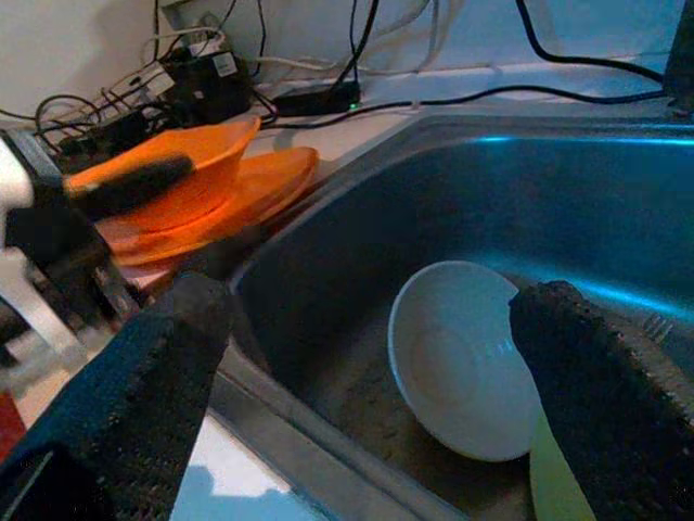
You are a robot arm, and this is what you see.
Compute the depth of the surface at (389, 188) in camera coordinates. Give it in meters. about 0.450 m
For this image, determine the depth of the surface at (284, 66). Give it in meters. about 0.738 m
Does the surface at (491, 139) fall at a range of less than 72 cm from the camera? yep
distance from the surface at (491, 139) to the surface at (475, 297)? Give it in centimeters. about 16.6 cm
